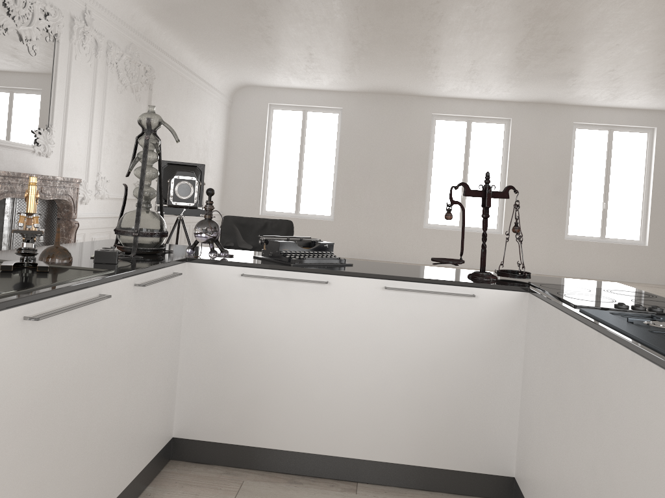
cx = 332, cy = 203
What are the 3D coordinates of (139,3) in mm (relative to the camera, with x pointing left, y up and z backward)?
(2662, 2754, -7910)

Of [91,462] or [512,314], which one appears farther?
[512,314]

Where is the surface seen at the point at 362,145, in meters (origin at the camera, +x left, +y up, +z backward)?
(-0.68, 1.33, -13.22)

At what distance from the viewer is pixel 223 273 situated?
2482 mm

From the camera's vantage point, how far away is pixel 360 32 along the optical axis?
871cm

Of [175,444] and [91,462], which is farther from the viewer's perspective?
[175,444]

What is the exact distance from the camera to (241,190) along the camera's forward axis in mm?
13455

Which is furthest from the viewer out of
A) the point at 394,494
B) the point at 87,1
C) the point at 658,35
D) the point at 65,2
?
the point at 658,35

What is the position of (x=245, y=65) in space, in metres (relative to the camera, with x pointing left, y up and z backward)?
(1.73, 2.74, -11.39)

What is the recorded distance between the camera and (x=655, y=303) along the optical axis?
211cm

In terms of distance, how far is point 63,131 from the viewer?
666cm

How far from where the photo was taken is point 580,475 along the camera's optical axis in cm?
165

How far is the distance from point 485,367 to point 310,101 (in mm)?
11431

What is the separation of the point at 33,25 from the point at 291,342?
17.0 ft

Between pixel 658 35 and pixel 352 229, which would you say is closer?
pixel 658 35

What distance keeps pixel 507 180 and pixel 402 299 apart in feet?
36.6

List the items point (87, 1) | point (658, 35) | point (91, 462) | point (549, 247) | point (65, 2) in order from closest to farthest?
point (91, 462) → point (65, 2) → point (87, 1) → point (658, 35) → point (549, 247)

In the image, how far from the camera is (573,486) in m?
1.70

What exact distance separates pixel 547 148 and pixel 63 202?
33.8 feet

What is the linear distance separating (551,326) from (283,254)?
1169mm

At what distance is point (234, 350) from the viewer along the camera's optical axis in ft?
8.12

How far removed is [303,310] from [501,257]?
11.2 metres

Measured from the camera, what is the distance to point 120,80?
796cm
